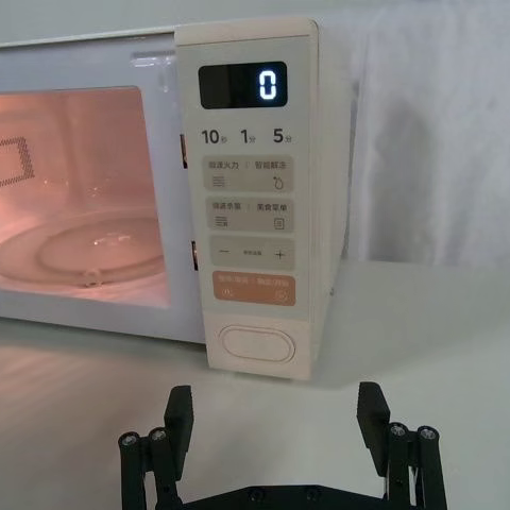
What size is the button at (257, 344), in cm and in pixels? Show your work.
Actual size: about 5.6 cm
Edges: (220, 339), (294, 349)
Size in pixels = sqrt((294 - 220)^2 + (349 - 339)^2) = 75 px
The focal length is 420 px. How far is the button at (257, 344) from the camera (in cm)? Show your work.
Distance from the camera = focal length * actual size / size in pixels = 420 * 5.6 / 75 = 31.4 cm
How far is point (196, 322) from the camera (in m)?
0.34
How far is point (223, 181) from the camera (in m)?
0.27
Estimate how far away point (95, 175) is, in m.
0.64
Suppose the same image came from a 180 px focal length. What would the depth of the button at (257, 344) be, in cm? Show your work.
Distance from the camera = focal length * actual size / size in pixels = 180 * 5.6 / 75 = 13.4 cm
